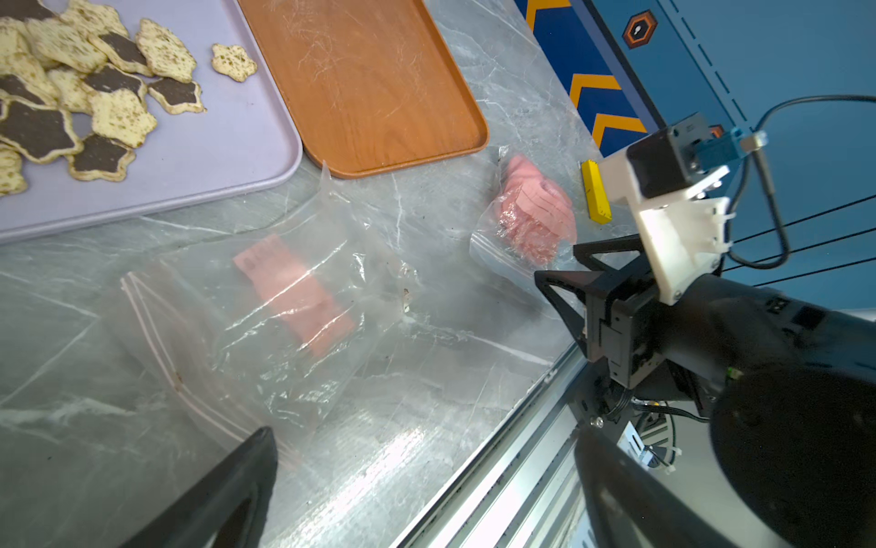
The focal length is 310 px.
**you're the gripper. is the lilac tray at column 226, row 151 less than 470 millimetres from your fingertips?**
yes

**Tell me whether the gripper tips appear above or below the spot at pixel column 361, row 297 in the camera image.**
below

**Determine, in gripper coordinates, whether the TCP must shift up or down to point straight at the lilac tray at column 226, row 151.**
up

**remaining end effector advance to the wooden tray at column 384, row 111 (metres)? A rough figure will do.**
0.28 metres

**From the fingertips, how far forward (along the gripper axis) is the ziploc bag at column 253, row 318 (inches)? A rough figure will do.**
4 inches

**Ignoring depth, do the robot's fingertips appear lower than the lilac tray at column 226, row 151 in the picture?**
yes

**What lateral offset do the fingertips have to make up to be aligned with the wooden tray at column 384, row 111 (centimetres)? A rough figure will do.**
left 4 centimetres

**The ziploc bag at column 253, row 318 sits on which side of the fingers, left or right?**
left

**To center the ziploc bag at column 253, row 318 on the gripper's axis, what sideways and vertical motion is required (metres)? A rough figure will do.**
left 0.11 metres and down 0.03 metres

